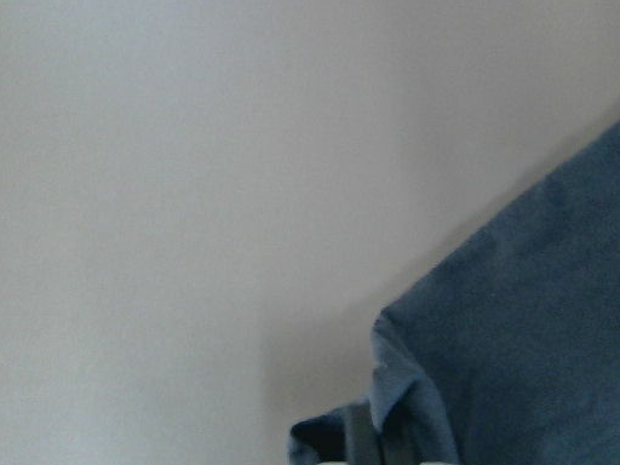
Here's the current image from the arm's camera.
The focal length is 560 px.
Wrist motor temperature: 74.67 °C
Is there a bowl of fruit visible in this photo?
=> No, there is no bowl of fruit visible in the photo.
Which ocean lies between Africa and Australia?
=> The Indian Ocean lies between Africa and Australia.
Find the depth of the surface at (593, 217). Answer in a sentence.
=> The z-distance from the camera to the surface at (593, 217) is 0.192 m.
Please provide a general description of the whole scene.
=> The scene shows a plain, pale surface that fills most of the view. A dark blue-grey piece of fabric lies on the right side and extends towards the bottom, with a fold near the lower centre. The image is somewhat blurry and softly lit.
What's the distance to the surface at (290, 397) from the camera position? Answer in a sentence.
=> The distance from the camera to the surface at (290, 397) comes out to 0.185 m.
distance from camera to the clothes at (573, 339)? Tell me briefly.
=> The clothes at (573, 339) sit 0.185 m from the camera.
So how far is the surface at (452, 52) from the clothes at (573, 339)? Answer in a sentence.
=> Measured in 3D, the distance from the surface at (452, 52) to the clothes at (573, 339) is 0.110 m.
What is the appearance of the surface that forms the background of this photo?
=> A plain, pale greyish surface
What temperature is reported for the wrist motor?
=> 74.67 °C
